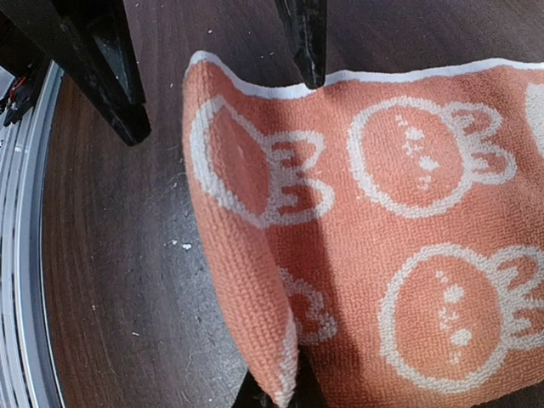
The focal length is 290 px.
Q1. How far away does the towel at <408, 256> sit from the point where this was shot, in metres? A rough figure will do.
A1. 0.09 metres

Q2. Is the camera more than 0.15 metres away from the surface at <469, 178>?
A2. no

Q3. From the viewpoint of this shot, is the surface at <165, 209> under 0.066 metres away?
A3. no

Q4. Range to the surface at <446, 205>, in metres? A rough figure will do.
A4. 0.09 metres

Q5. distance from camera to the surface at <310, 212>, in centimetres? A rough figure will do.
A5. 10 centimetres

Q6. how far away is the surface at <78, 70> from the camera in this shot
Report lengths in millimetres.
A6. 68 millimetres

